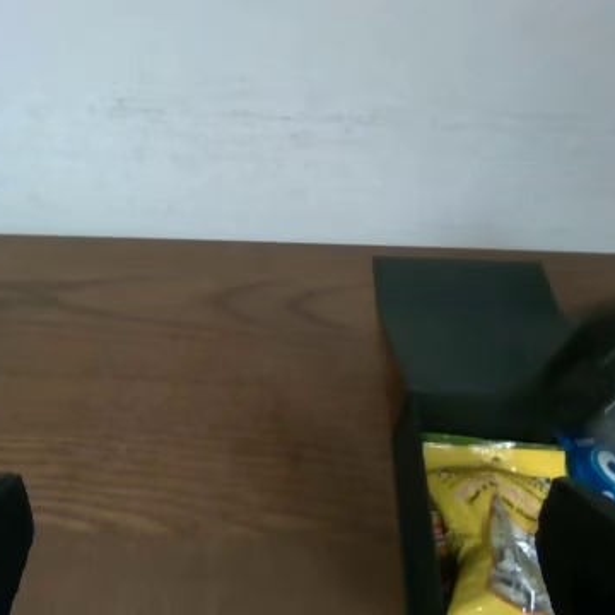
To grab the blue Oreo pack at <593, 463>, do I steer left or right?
Right.
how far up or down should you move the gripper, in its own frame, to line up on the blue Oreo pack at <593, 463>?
Down: 231 millimetres.
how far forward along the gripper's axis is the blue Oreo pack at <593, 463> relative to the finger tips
269 millimetres.
